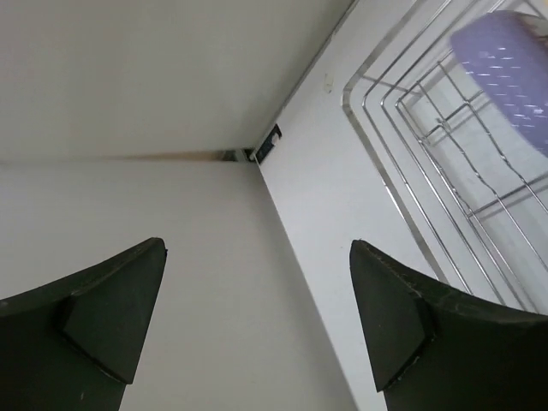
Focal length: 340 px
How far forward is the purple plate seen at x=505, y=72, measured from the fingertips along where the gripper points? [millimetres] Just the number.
132

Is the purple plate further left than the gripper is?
no

